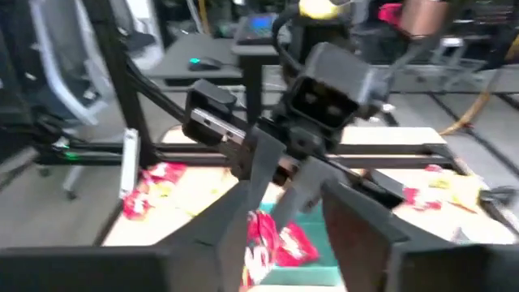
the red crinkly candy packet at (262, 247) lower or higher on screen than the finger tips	Lower
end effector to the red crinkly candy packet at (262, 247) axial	0.02 m
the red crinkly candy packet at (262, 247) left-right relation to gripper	Left
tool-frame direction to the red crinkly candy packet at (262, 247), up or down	Down
